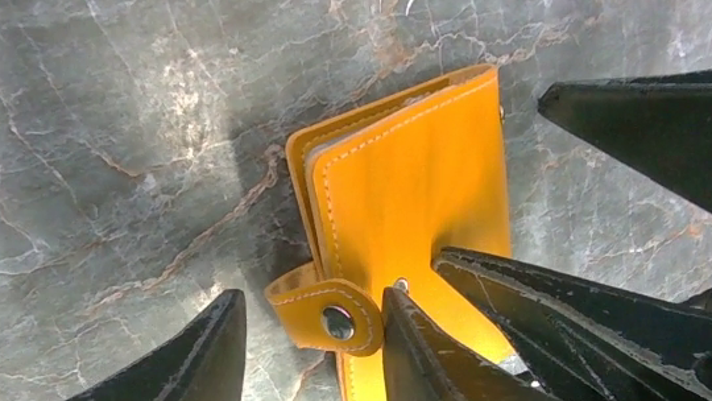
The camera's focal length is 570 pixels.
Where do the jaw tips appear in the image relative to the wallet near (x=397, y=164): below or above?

below

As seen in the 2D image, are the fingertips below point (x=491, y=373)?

no

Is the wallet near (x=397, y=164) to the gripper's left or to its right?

right

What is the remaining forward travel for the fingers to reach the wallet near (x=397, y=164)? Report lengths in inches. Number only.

1.1

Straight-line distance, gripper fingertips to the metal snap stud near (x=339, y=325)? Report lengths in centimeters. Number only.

1.0

